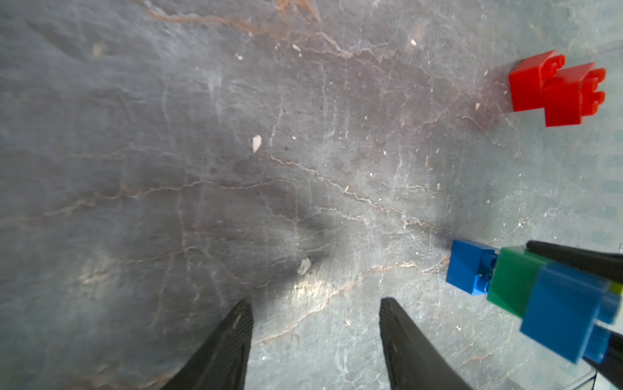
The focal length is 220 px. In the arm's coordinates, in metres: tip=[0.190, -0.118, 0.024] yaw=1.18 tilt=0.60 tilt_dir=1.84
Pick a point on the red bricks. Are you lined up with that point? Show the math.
Red bricks: pixel (556, 87)
Where the gripper would land if it went straight down: (298, 294)
Offset right in the image ≈ 0.198 m
Offset up in the image ≈ 0.112 m
Image right, in the arm's axes = (cos(yaw), sin(yaw)) = (cos(1.18), sin(1.18)) = (0.381, 0.925)
Image up, in the arm's axes = (-sin(yaw), cos(yaw)) = (-0.925, 0.381)
Move = offset right × image right + offset up × image up = 0.198 × (0.381, 0.925) + 0.112 × (-0.925, 0.381) = (-0.028, 0.226) m
New position = tip + move = (0.190, -0.118) + (-0.028, 0.226) = (0.162, 0.108) m
Length of the move = √((-0.028)² + 0.226²) = 0.228 m
Lined up (within 0.02 m)? 0.228 ≥ 0.02, so no
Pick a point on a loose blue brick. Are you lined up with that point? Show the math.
Loose blue brick: pixel (470, 266)
Where the gripper would land if it went straight down: (298, 294)
Offset right in the image ≈ 0.129 m
Offset up in the image ≈ -0.009 m, after correcting for the viewing angle (in raw pixels, the point is above the landing spot)
Image right, in the arm's axes = (cos(yaw), sin(yaw)) = (cos(1.18), sin(1.18)) = (0.381, 0.925)
Image up, in the arm's axes = (-sin(yaw), cos(yaw)) = (-0.925, 0.381)
Move = offset right × image right + offset up × image up = 0.129 × (0.381, 0.925) + (-0.009) × (-0.925, 0.381) = (0.057, 0.116) m
New position = tip + move = (0.190, -0.118) + (0.057, 0.116) = (0.247, -0.002) m
Length of the move = √(0.057² + 0.116²) = 0.129 m
Lined up (within 0.02 m)? 0.129 ≥ 0.02, so no
